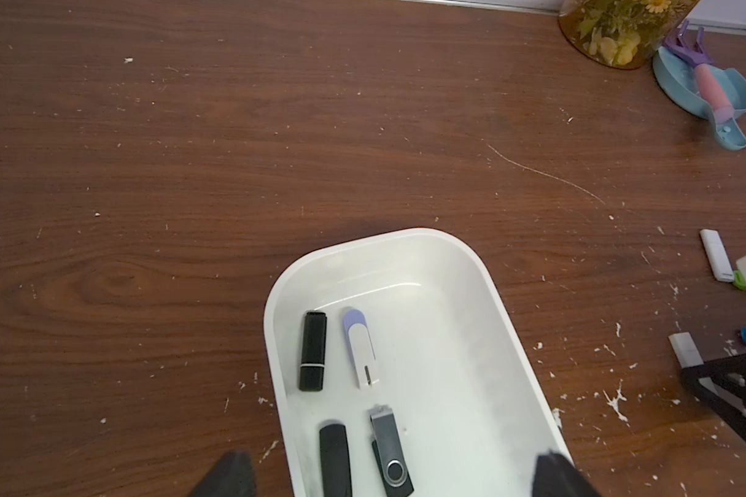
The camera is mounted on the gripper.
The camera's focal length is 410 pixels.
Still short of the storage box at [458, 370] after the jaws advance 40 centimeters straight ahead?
no
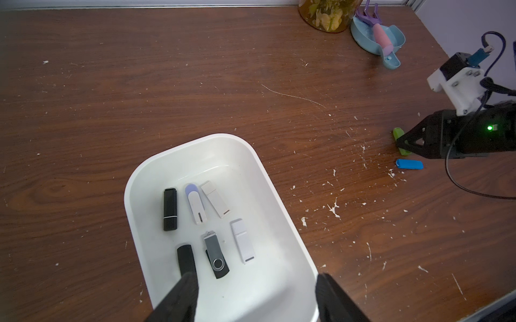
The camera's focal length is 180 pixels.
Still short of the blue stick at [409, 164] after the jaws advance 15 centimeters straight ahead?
yes
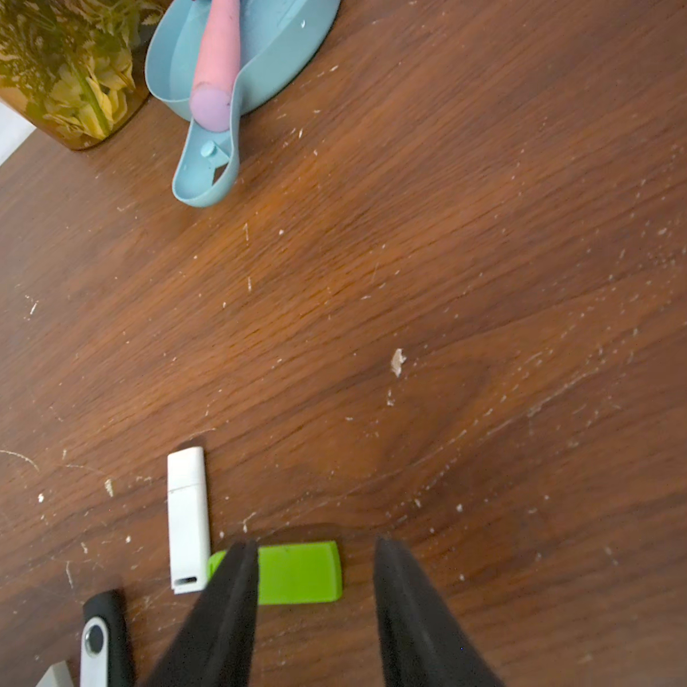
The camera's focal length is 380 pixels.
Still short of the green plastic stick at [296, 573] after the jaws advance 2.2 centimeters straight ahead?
yes
